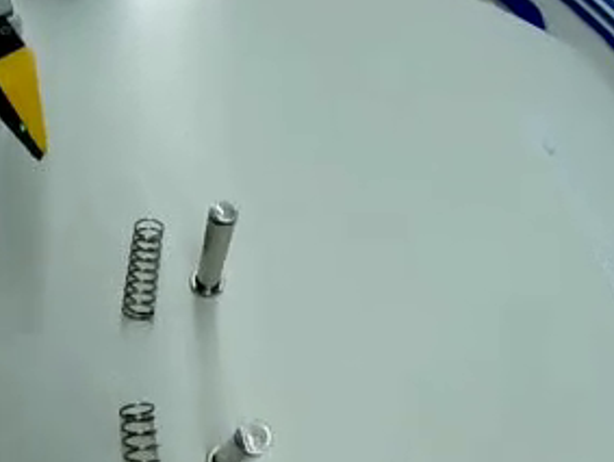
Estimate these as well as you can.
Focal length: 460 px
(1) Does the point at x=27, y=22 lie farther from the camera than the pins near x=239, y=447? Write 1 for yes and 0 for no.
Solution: 1
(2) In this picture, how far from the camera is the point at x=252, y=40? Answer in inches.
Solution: I'd estimate 15.5 inches.
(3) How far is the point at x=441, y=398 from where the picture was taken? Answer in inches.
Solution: 9.0 inches, roughly.
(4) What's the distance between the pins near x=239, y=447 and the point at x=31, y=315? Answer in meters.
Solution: Roughly 0.127 meters.
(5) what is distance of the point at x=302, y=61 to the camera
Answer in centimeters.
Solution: Roughly 38.9 centimeters from the viewpoint.
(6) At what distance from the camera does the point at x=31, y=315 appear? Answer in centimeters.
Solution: Close to 18.6 centimeters.
